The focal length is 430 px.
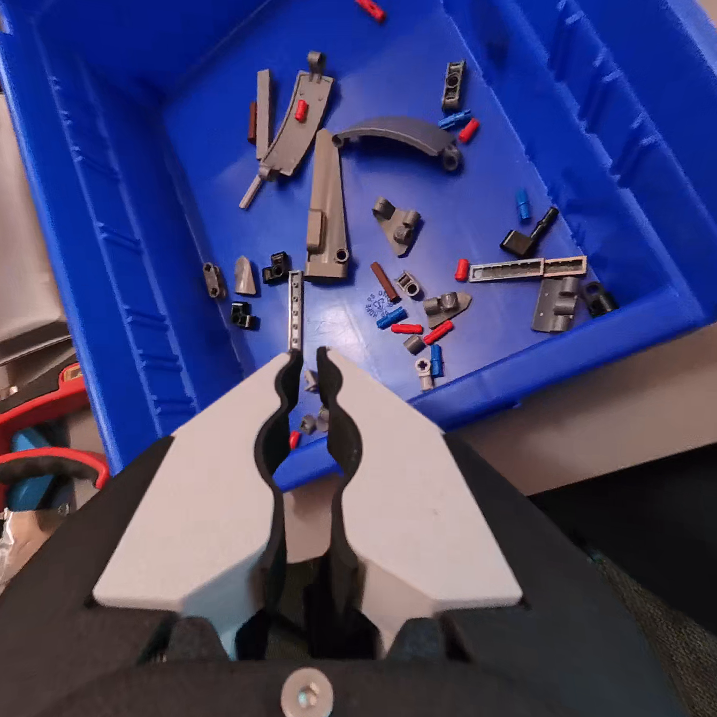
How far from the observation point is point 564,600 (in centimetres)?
6.4

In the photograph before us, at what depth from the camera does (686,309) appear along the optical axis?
0.505 ft

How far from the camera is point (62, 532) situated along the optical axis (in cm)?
6.5

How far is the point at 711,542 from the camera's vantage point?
0.793ft

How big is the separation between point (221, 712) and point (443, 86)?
0.271 metres

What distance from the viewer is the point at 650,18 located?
126 millimetres

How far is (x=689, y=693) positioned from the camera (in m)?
0.797

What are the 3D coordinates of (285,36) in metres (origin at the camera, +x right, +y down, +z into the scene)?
(-0.047, -0.190, 0.275)

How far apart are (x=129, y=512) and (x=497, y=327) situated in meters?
0.187

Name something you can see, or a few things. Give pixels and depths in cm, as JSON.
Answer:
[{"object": "table", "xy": [631, 406], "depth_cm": 20.1}, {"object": "curved grey arch", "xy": [400, 134], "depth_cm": 22.2}, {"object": "thin grey studded strip", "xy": [296, 309], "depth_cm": 24.8}]

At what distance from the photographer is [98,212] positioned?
210 mm

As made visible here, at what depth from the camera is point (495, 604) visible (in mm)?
62

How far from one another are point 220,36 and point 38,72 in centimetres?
11.5

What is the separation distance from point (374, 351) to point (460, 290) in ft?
0.172

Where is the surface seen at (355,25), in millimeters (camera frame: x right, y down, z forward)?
(-6, -183, 262)
